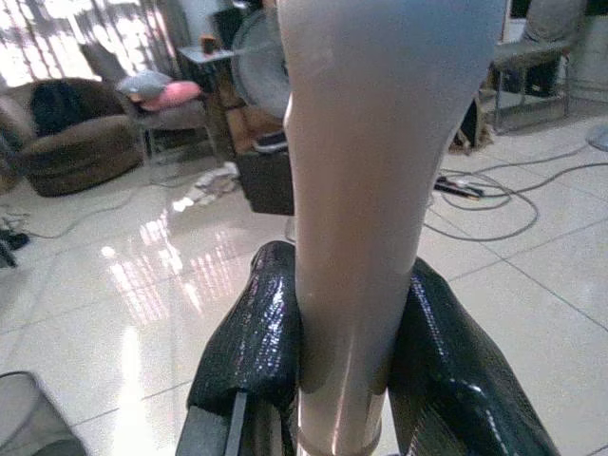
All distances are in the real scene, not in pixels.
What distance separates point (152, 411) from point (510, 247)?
1119 mm

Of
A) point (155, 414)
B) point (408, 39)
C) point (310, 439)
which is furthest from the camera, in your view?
point (155, 414)

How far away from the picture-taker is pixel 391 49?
6.2 centimetres

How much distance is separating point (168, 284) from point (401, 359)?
1408mm

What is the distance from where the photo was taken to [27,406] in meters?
0.83

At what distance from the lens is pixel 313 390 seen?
7.4 centimetres

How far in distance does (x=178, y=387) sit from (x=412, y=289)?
106.5cm

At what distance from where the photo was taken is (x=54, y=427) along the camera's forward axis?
776 millimetres

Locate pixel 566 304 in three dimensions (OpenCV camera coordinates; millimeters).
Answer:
(667, 194, 991)

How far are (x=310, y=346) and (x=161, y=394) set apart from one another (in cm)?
106.9

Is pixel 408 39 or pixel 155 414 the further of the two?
pixel 155 414

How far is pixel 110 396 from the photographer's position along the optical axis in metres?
1.01

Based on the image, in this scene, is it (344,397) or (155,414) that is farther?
(155,414)

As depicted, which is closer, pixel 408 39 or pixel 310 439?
pixel 408 39

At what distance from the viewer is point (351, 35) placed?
0.06 m

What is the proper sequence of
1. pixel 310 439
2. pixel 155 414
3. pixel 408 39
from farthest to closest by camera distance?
pixel 155 414, pixel 310 439, pixel 408 39

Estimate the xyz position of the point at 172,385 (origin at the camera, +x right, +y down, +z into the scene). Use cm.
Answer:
(-34.8, 40.6, 100.5)

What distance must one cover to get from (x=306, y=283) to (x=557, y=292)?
1.18 m

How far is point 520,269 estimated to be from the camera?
1.12 metres

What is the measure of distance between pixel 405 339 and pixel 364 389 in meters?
0.01

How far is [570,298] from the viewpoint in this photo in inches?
39.46

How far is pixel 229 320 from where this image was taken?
0.07 meters

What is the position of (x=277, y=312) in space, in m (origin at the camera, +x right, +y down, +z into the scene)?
(-0.005, 0.014, 0.064)
